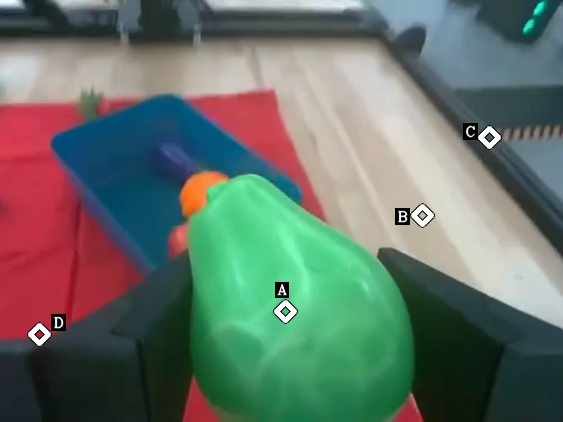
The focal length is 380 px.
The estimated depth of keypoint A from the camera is 7.8 centimetres.
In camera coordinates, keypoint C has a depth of 49.3 centimetres.
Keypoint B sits 40.0 centimetres from the camera.
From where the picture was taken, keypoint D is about 25.9 centimetres away.
